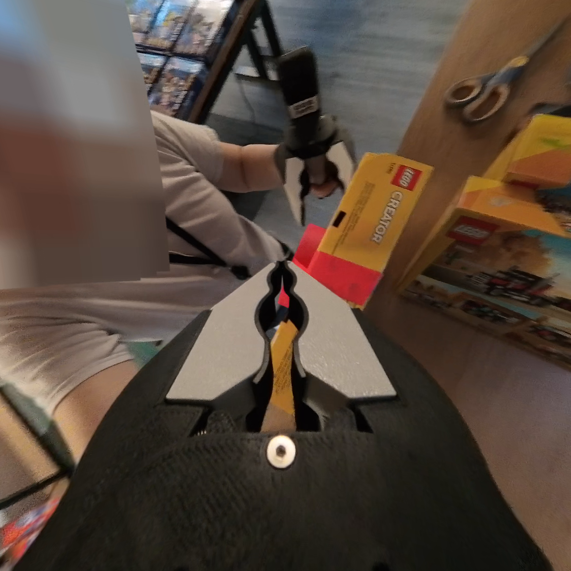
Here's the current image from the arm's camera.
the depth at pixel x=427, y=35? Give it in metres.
I'd say 1.667 m.
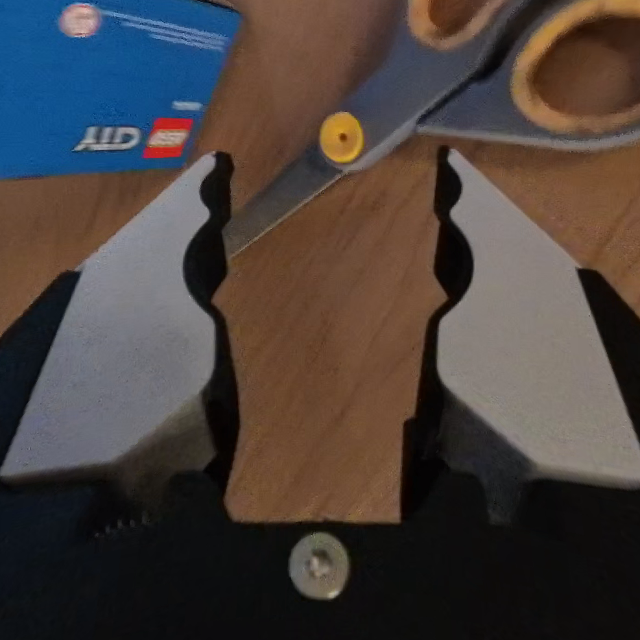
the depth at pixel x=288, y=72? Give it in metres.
I'd say 0.187 m.
